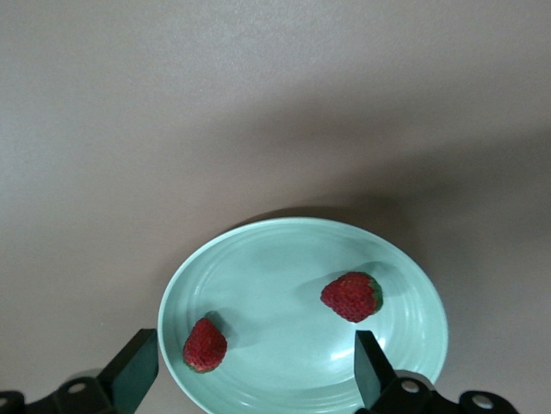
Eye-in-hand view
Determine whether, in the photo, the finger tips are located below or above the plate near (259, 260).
below
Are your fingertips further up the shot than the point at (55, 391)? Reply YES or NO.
YES
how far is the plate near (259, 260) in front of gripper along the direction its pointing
0.068 m
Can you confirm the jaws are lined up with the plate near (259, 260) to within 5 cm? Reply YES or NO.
YES
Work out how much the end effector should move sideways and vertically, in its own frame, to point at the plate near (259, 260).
left 0.003 m, then up 0.022 m
